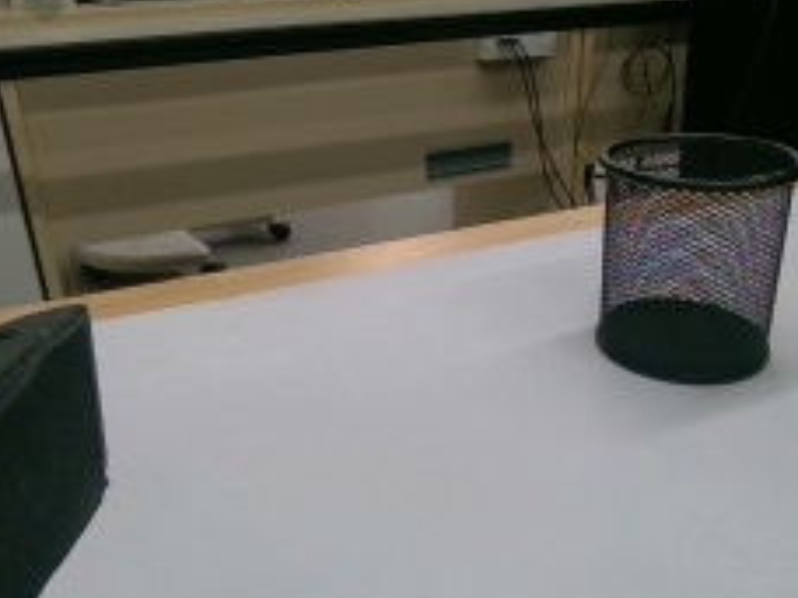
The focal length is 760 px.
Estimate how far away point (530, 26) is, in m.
1.26
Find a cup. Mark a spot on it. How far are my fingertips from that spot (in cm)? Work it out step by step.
Where the fingertips would meet: at (440, 336), depth ≈ 11.4 cm
Cup: at (698, 257), depth ≈ 32.8 cm
Forward = object depth - fingertip depth = 32.8 - 11.4 = 21.4 cm
Right of the fingertips ≈ 13.0 cm
Down from the fingertips ≈ -2.0 cm
Straight-line distance = √(forward² + right² + down²) = √(21.4² + 13.0² + (-2.0)²) = 25.1 cm
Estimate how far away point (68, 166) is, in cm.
138.0
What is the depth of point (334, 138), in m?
1.54
